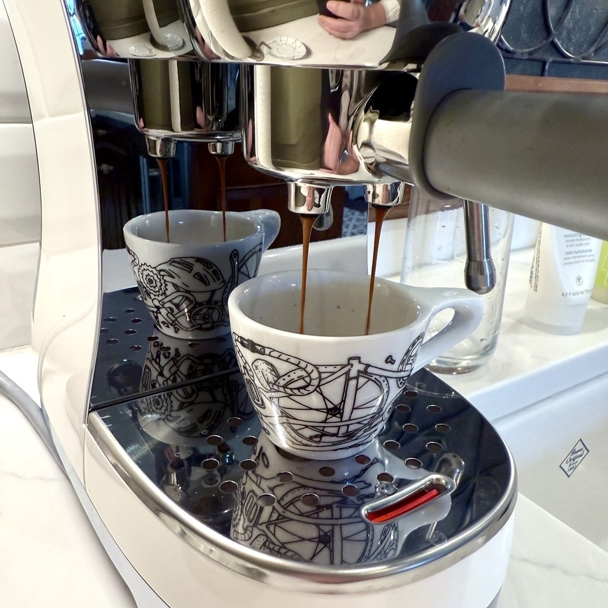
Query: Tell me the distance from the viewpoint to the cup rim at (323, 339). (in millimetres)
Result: roughly 364 mm
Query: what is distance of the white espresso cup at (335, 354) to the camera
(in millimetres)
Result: roughly 366 mm
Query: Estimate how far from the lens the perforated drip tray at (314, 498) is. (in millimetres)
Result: roughly 387 mm
